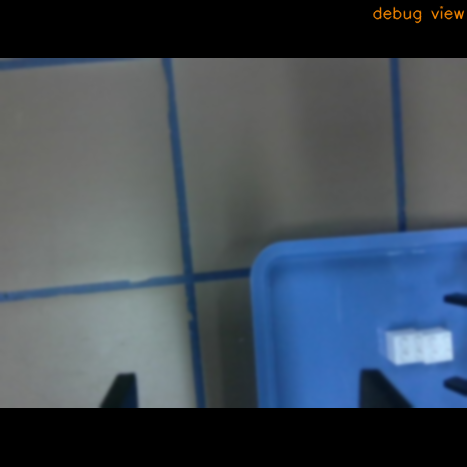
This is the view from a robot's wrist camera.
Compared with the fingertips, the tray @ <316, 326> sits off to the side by 10 cm right.
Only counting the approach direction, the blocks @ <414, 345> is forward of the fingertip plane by 23 cm.
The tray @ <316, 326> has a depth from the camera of 41 cm.
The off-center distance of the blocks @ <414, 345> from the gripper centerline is 20 cm right.
